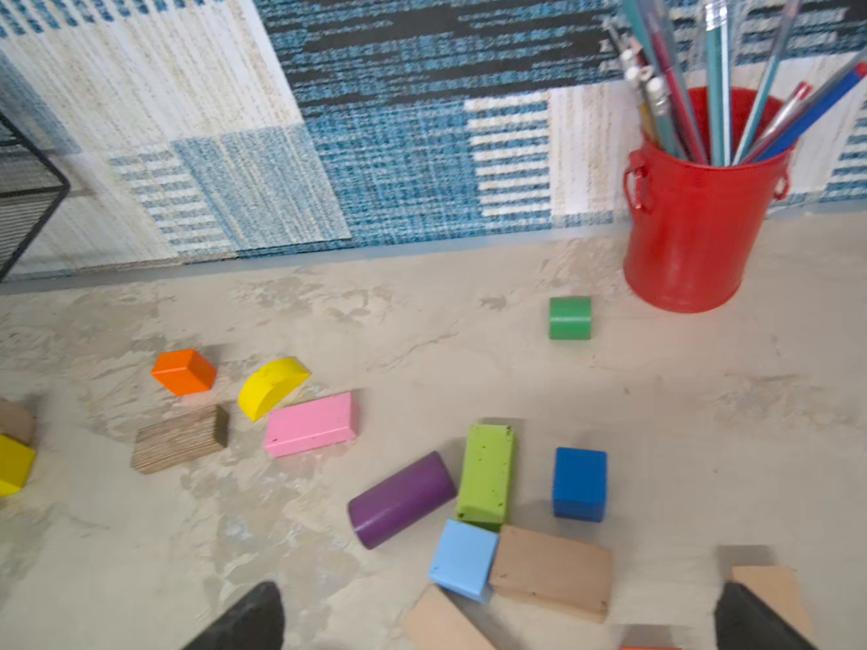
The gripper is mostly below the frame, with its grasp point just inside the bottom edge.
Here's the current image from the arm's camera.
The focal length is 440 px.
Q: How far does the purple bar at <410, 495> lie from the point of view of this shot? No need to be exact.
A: 258 mm
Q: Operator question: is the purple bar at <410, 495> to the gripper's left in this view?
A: yes
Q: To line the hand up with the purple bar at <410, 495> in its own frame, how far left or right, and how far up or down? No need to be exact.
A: 55 mm left; 90 mm down
